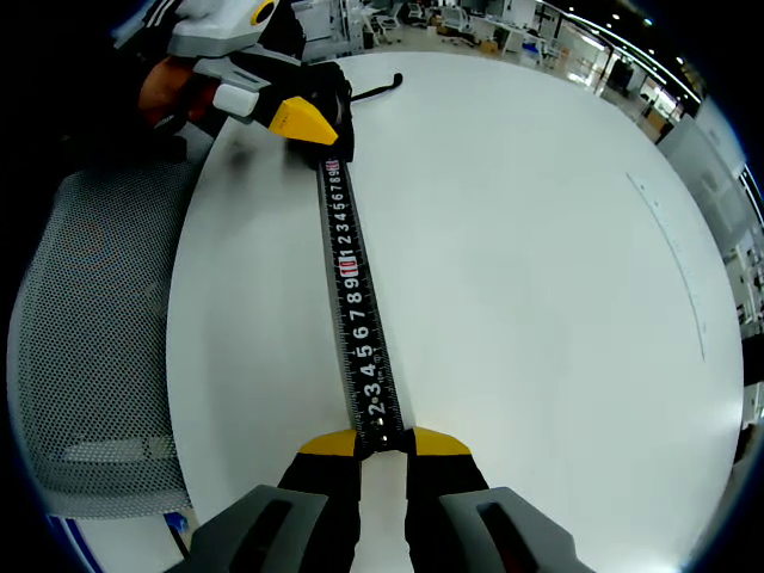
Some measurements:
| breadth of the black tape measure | 0.8 inches |
